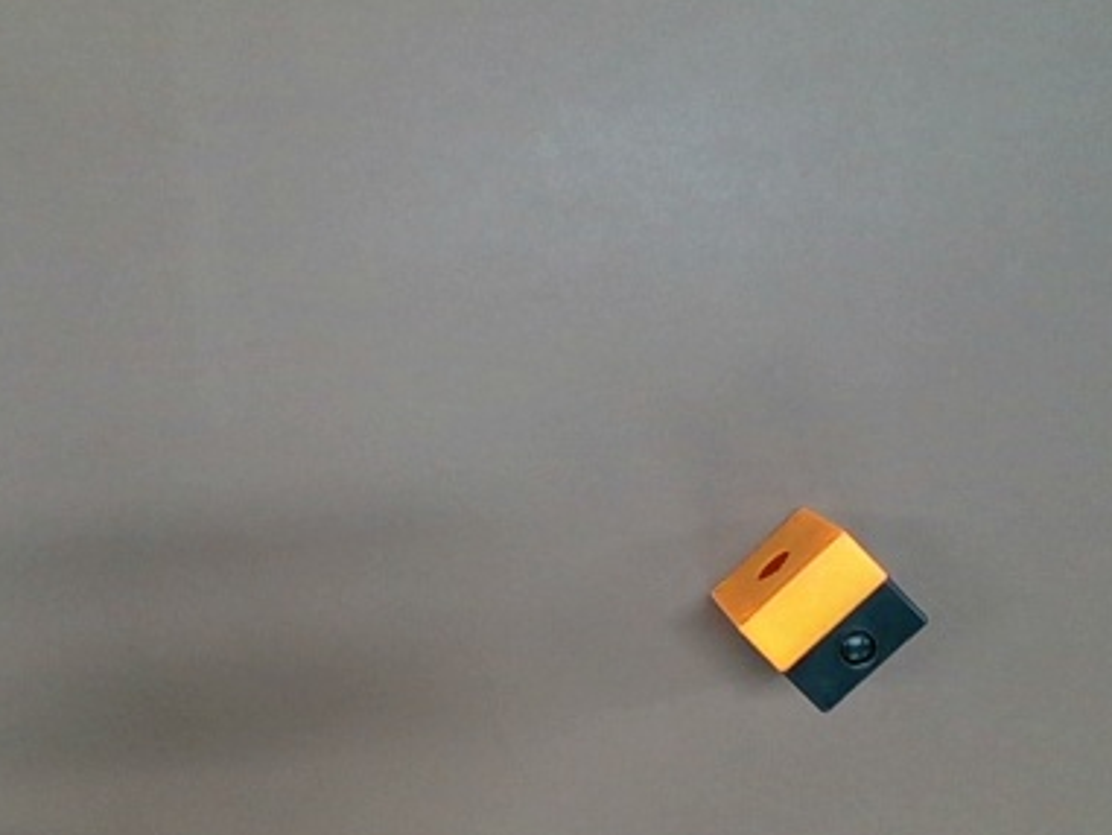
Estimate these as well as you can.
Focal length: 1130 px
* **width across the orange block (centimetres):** 6.8
